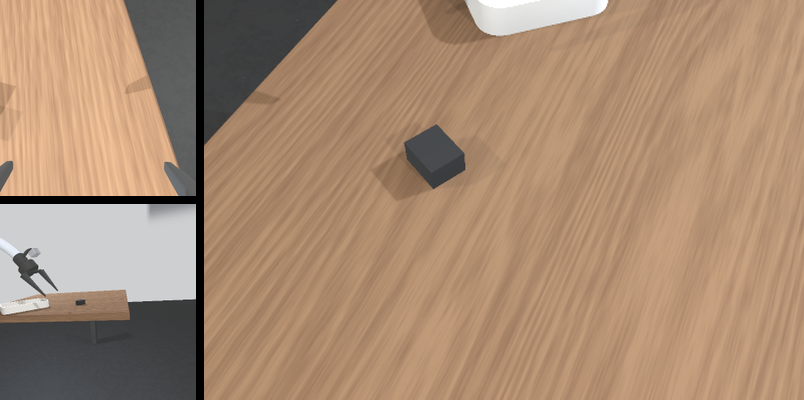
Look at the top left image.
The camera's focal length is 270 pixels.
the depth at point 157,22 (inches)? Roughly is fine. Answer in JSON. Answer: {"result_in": 56}
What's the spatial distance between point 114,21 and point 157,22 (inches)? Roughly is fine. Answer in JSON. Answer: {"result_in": 47}
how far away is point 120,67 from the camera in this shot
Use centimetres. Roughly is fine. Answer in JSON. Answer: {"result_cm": 28}
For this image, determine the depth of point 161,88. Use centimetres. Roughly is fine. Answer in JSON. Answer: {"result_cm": 124}
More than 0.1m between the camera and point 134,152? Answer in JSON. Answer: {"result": true}
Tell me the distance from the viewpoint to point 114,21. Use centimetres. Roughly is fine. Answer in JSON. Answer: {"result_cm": 31}
